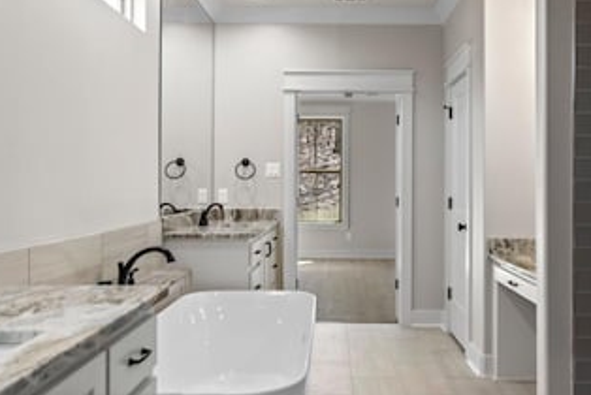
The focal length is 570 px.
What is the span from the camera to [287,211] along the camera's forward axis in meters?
4.86

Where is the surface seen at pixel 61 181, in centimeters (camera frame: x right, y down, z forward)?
(-88, -6, 225)

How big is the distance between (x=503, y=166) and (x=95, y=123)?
2.37 metres

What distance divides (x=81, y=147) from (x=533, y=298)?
2.18 m

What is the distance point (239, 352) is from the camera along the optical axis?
3.10 meters

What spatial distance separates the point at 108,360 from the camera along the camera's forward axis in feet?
4.33

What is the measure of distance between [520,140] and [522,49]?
1.87 ft

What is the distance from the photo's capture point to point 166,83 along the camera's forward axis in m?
4.02

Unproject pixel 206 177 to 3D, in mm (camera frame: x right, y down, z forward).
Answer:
(-721, -168, 4772)

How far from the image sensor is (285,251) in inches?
192

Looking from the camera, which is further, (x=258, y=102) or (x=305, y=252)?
(x=305, y=252)

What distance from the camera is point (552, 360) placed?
2.52 m

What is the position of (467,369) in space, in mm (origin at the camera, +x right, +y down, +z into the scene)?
(1125, 1113, 3665)

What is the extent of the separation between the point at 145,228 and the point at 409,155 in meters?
2.43

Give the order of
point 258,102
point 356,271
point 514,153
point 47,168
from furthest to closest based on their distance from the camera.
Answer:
point 356,271, point 258,102, point 514,153, point 47,168

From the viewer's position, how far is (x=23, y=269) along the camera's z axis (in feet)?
6.40

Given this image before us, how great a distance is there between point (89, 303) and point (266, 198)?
11.2 feet

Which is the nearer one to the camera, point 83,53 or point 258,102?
point 83,53

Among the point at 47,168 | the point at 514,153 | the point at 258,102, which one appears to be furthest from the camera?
the point at 258,102

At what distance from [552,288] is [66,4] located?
2.38m

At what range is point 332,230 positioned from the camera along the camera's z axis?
903 cm

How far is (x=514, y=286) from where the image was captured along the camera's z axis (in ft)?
10.1
